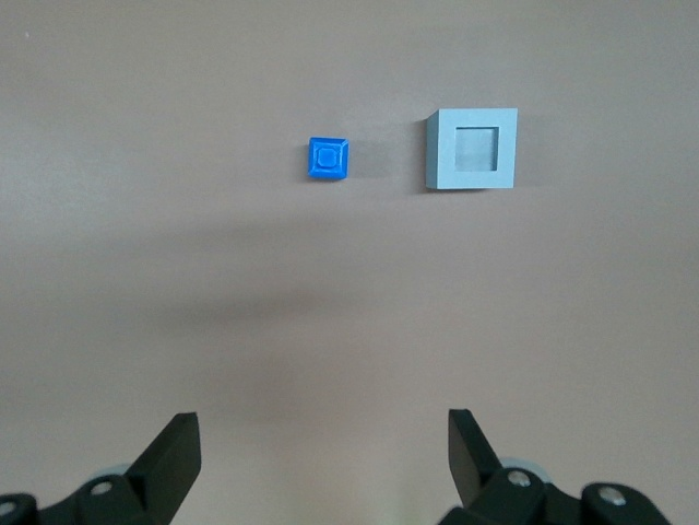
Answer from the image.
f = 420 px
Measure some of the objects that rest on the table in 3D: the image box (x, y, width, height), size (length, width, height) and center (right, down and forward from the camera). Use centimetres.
light blue square block: [426, 108, 92, 81], [9.7, 8.8, 7.8], [14.4, -13.8, 52.3] cm

